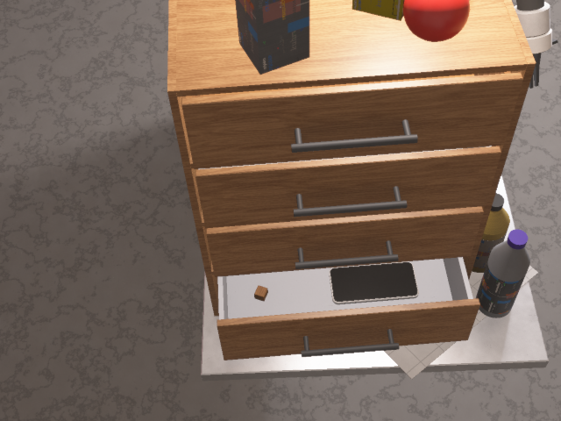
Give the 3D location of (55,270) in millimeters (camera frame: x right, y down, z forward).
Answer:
(-731, 195, 2533)

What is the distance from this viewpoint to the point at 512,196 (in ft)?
8.70

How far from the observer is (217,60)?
97.3cm

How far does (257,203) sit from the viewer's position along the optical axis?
111.8cm

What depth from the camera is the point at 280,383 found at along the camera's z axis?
2.27 metres

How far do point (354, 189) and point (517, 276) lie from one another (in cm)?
34.9

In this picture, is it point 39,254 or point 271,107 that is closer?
point 271,107

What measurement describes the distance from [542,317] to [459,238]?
1.29 meters

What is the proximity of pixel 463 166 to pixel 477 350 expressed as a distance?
0.41 m

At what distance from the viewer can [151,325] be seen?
240.1cm

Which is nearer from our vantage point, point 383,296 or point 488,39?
point 488,39

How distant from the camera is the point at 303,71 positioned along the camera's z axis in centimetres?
95.7

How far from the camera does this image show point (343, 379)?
7.466 feet

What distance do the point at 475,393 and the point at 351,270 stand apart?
1015 mm

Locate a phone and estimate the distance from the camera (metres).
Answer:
(373,282), 1.400 metres

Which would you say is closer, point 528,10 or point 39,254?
point 528,10

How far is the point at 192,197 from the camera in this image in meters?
1.11

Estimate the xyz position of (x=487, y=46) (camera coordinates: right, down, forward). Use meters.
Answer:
(0.259, -0.204, 0.972)
